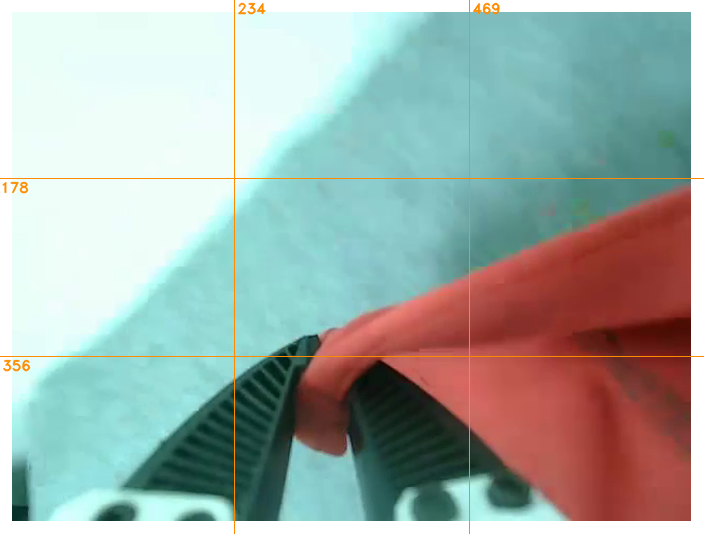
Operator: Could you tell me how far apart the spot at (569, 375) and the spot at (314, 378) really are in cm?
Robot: 11.9
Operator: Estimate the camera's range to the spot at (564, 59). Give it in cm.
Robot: 23.7
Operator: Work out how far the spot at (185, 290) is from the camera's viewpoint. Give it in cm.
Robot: 37.2
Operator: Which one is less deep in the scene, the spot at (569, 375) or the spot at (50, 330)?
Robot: spot at (569, 375)
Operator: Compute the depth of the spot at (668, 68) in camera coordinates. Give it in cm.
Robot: 21.0
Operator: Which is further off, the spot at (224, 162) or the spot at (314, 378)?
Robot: spot at (224, 162)
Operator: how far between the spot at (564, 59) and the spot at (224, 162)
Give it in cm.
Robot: 23.3
